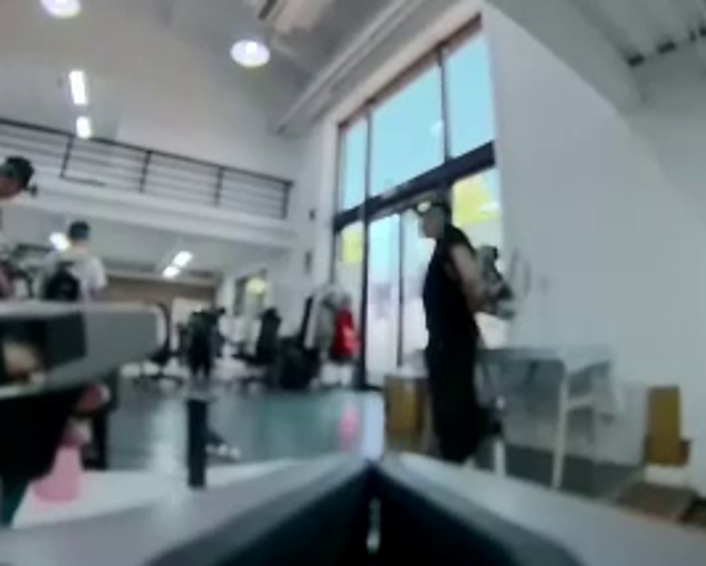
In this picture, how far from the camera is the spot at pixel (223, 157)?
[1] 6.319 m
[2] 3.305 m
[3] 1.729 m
[1] 6.319 m
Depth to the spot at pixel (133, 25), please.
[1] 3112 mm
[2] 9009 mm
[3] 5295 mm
[3] 5295 mm
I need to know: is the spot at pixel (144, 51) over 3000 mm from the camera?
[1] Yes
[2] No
[1] Yes
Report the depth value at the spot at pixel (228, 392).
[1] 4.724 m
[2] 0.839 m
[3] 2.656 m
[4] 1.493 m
[1] 4.724 m
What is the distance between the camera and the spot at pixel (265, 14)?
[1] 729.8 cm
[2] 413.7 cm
[2] 413.7 cm
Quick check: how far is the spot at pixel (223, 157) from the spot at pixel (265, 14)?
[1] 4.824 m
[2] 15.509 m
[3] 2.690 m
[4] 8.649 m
[3] 2.690 m
